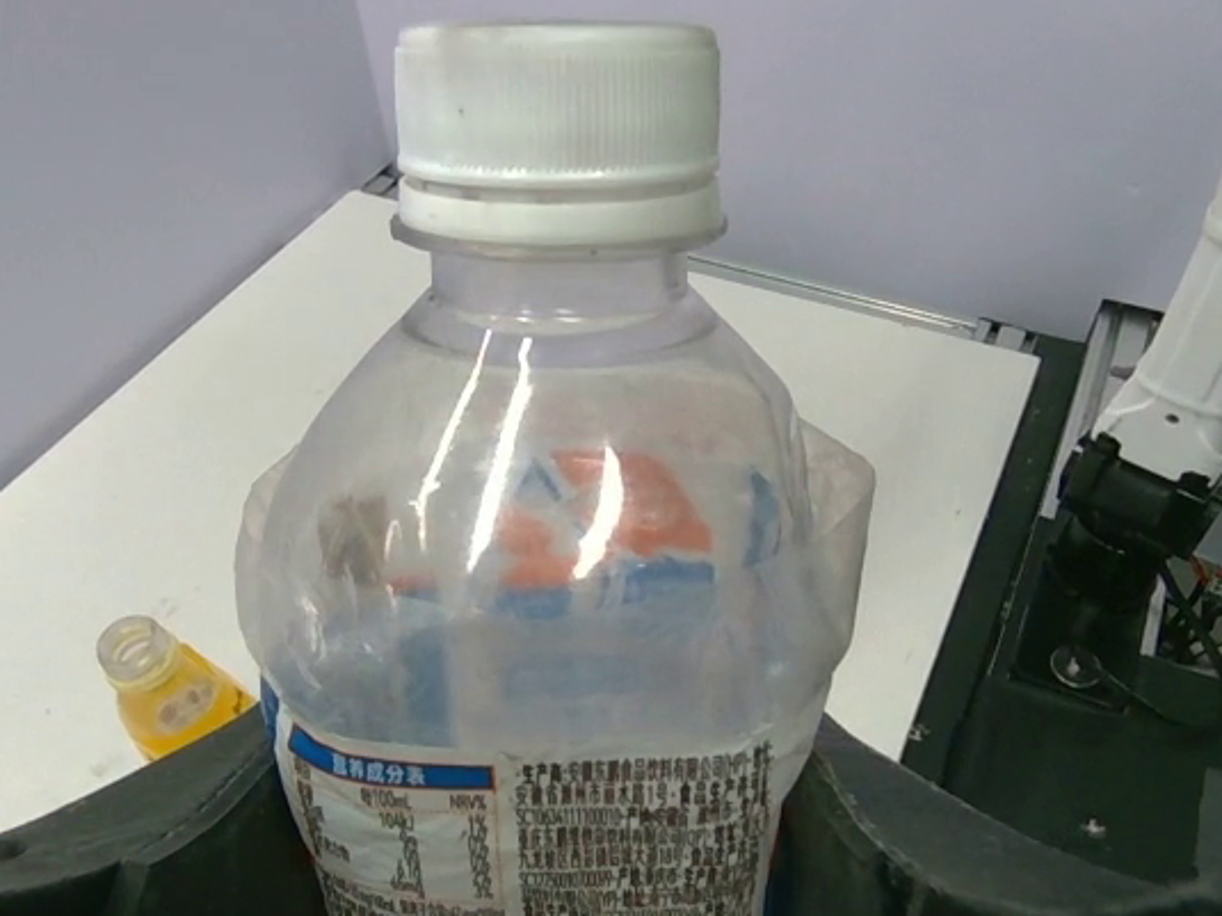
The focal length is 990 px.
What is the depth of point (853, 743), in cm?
10.6
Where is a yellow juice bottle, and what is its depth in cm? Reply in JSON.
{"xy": [181, 697], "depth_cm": 42.7}
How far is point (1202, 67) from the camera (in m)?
0.674
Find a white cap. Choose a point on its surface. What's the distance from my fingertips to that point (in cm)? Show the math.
Where the fingertips would meet: pixel (556, 673), depth ≈ 14.9 cm
White cap: pixel (551, 113), depth ≈ 7.9 cm
Ahead = object depth − fingertip depth = 7.9 − 14.9 = -7.0 cm
Right of the fingertips ≈ 0.2 cm
Down from the fingertips ≈ -5.3 cm
Distance = √(ahead² + right² + down²) = √((-7.0)² + 0.2² + (-5.3)²) = 8.8 cm
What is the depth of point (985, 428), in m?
0.760
